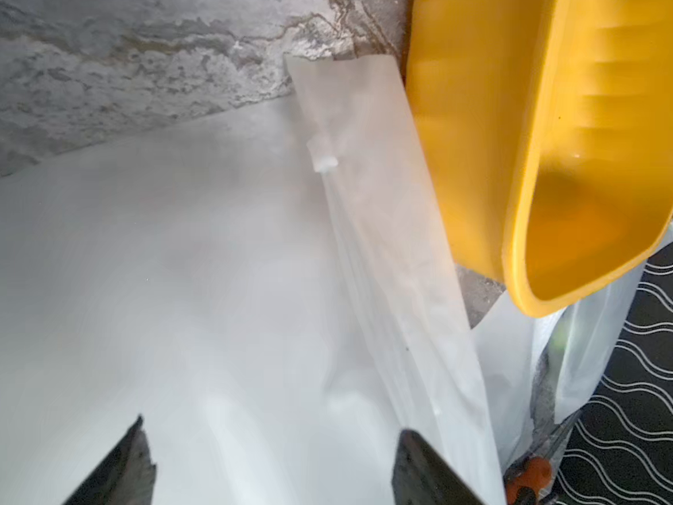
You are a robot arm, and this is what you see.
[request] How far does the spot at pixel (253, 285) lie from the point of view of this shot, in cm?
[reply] 15.6 centimetres
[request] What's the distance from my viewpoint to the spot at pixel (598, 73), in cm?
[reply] 31.6 centimetres
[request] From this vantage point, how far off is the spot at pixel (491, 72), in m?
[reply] 0.144 metres
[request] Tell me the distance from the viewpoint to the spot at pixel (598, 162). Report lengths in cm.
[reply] 32.5 centimetres
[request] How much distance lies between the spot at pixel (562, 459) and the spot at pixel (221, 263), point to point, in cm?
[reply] 70.5 centimetres
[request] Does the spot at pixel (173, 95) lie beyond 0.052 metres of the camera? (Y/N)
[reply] Y
